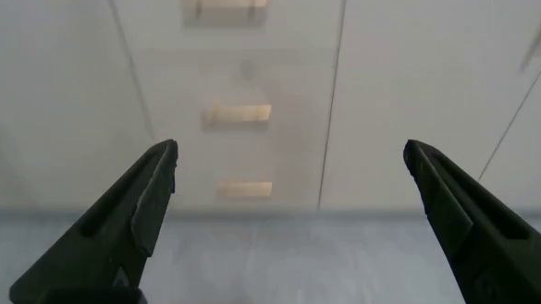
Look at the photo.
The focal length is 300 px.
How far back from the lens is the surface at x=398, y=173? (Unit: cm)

77.9

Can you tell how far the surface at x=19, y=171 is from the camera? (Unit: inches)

30.8

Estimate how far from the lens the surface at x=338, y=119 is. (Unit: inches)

26.6

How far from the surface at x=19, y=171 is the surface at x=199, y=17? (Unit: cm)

64.6

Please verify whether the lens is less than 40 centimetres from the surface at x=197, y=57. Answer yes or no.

no

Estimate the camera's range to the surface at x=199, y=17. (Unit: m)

0.540

